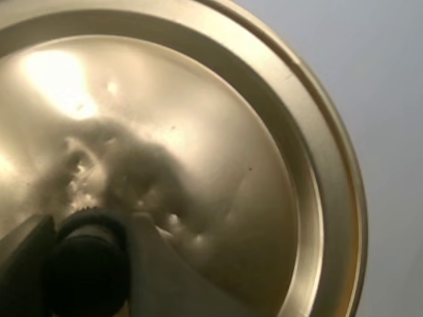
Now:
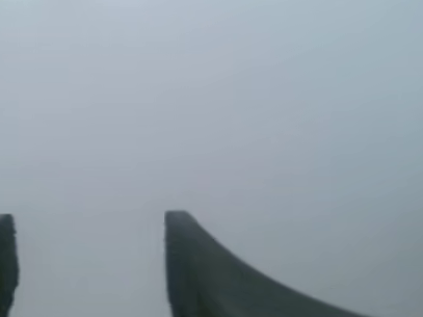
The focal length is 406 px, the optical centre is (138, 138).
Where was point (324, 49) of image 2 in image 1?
out of view
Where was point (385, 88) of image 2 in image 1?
out of view
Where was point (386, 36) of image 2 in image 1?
out of view
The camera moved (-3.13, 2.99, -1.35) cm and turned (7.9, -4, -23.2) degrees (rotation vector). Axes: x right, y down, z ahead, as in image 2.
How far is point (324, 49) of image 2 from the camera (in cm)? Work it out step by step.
Same point in image 1: out of view, so can't triangulate
Depth ~ 41.2 cm
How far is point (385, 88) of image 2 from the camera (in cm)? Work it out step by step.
Same point in image 1: out of view, so can't triangulate
Depth ~ 40.9 cm
